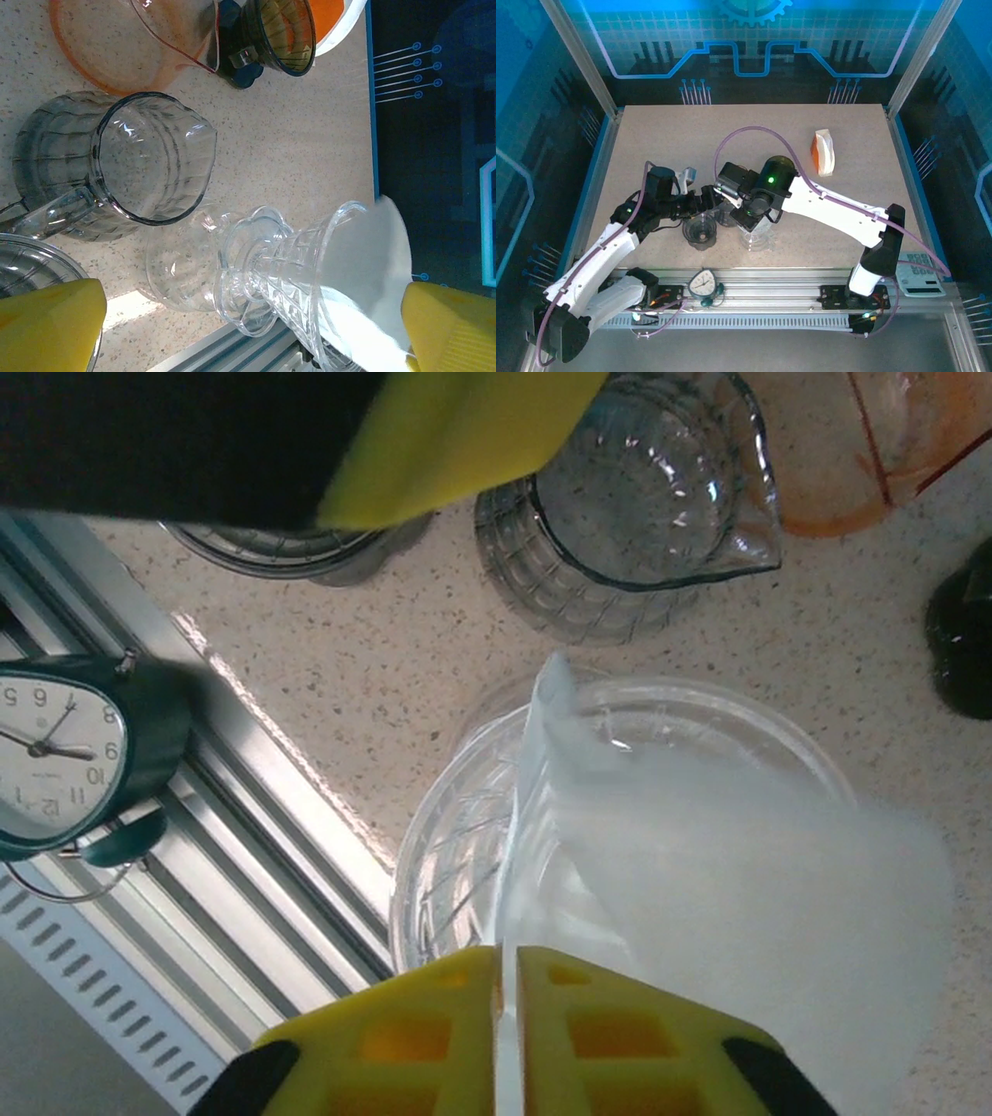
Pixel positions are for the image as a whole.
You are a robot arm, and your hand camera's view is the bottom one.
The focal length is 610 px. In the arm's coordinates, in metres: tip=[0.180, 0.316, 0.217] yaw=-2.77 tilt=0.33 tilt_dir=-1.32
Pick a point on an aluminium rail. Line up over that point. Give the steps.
Aluminium rail: at (279, 837)
Where the gripper would land: (487, 766)
Offset right in the picture ≈ -0.105 m
Offset up in the picture ≈ -0.034 m
Picture right, in the arm's axes = (cos(yaw), sin(yaw)) = (cos(-2.77), sin(-2.77)) = (-0.932, -0.363)
Picture up, in the arm's axes = (-sin(yaw), cos(yaw)) = (0.363, -0.932)
Move = offset right × picture right + offset up × picture up = -0.105 × (-0.932, -0.363) + (-0.034) × (0.363, -0.932) = (0.086, 0.070) m
Goal = tip + move = (0.180, 0.316) + (0.086, 0.070) = (0.266, 0.386) m
Length of the move = √(0.086² + 0.070²) = 0.111 m
Lined up already (within 0.02 m)? 0.111 ≥ 0.02, so no
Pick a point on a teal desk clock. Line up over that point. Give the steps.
Teal desk clock: at (62, 744)
Where the gripper would land: (487, 766)
Offset right in the picture ≈ -0.175 m
Offset up in the picture ≈ 0.019 m
Picture right, in the arm's axes = (cos(yaw), sin(yaw)) = (cos(-2.77), sin(-2.77)) = (-0.932, -0.363)
Picture up, in the arm's axes = (-sin(yaw), cos(yaw)) = (0.363, -0.932)
Move = offset right × picture right + offset up × picture up = -0.175 × (-0.932, -0.363) + 0.019 × (0.363, -0.932) = (0.170, 0.046) m
Goal = tip + move = (0.180, 0.316) + (0.170, 0.046) = (0.350, 0.362) m
Length of the move = √(0.170² + 0.046²) = 0.176 m
Lined up already (within 0.02 m)? 0.176 ≥ 0.02, so no
